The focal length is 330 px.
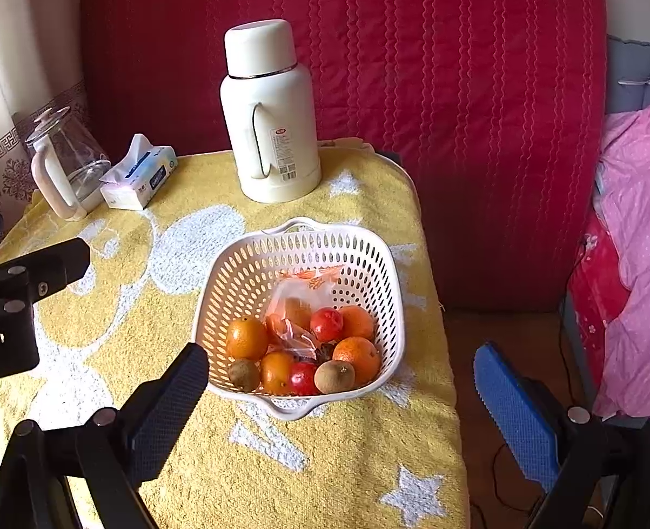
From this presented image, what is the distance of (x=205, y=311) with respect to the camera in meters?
0.272

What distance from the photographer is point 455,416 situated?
0.259 meters

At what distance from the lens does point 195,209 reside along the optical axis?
18.61 inches

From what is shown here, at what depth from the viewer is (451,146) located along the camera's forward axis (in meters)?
0.831

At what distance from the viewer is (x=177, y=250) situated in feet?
1.335

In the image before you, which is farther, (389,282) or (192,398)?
(389,282)

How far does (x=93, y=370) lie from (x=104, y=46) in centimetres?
110.5

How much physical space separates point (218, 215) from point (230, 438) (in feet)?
0.995

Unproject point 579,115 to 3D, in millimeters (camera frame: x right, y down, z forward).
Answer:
(751, -436, 694)

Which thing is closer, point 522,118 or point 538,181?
point 522,118

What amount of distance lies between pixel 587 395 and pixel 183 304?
1148mm

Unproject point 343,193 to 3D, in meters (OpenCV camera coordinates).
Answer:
(0.026, -0.100, 0.461)

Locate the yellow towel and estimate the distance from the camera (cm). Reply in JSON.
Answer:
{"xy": [288, 494], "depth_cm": 22.0}

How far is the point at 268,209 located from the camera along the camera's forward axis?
45.1cm

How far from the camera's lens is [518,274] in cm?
99.6

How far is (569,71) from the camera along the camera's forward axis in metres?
0.637

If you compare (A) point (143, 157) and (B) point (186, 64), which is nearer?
(A) point (143, 157)

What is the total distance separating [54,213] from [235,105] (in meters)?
0.495
